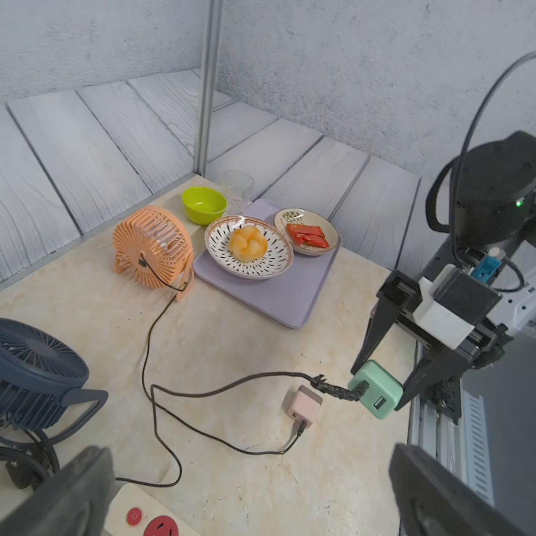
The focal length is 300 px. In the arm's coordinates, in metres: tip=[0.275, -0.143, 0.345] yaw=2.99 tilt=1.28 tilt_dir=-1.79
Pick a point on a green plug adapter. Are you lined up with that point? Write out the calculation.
Green plug adapter: pixel (383, 393)
Going straight down, the gripper lands: below the image
Offset right in the image ≈ 0.149 m
Offset up in the image ≈ 0.092 m
Image right, in the arm's axes = (cos(yaw), sin(yaw)) = (cos(2.99), sin(2.99)) = (-0.989, 0.151)
Image up, in the arm's axes = (-sin(yaw), cos(yaw)) = (-0.151, -0.989)
Move = offset right × image right + offset up × image up = 0.149 × (-0.989, 0.151) + 0.092 × (-0.151, -0.989) = (-0.161, -0.068) m
Goal = tip + move = (0.275, -0.143) + (-0.161, -0.068) = (0.114, -0.211) m
Distance to move = √((-0.161)² + (-0.068)²) = 0.175 m
Lined up (within 0.02 m)? 0.175 ≥ 0.02, so no
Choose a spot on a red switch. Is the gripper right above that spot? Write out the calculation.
Red switch: pixel (136, 516)
Going straight down, the gripper lands: below the image
Offset right in the image ≈ -0.057 m
Offset up in the image ≈ 0.035 m
Image right, in the arm's axes = (cos(yaw), sin(yaw)) = (cos(2.99), sin(2.99)) = (-0.989, 0.151)
Image up, in the arm's axes = (-sin(yaw), cos(yaw)) = (-0.151, -0.989)
Move = offset right × image right + offset up × image up = -0.057 × (-0.989, 0.151) + 0.035 × (-0.151, -0.989) = (0.051, -0.043) m
Goal = tip + move = (0.275, -0.143) + (0.051, -0.043) = (0.326, -0.186) m
Distance to move = √(0.051² + (-0.043)²) = 0.067 m
Lined up (within 0.02 m)? 0.067 ≥ 0.02, so no
